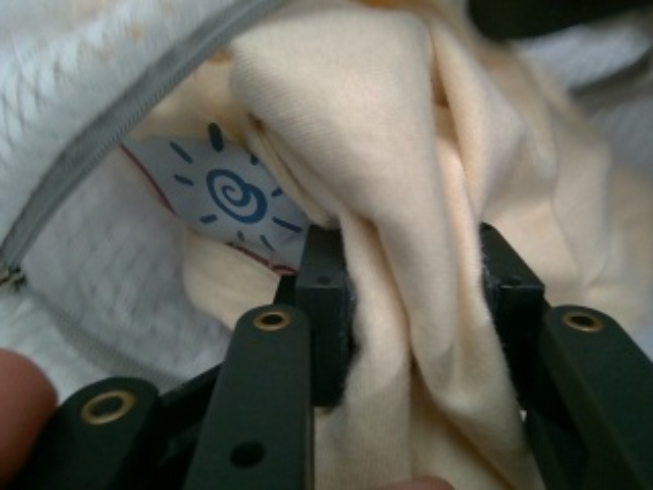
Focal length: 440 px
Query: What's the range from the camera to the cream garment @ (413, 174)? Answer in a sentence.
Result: The camera is 7.7 cm from the cream garment @ (413, 174).
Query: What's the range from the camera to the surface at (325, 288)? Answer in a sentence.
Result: The camera is 7.7 cm from the surface at (325, 288).
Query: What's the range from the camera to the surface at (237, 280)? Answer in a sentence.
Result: The camera is 13.6 cm from the surface at (237, 280).
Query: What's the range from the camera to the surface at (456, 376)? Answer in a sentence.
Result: The camera is 7.8 cm from the surface at (456, 376).
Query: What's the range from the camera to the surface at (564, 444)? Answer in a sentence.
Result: The camera is 6.6 cm from the surface at (564, 444).
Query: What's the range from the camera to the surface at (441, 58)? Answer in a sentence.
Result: The camera is 9.2 cm from the surface at (441, 58).
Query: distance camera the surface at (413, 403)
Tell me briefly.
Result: Approximately 8.4 cm.
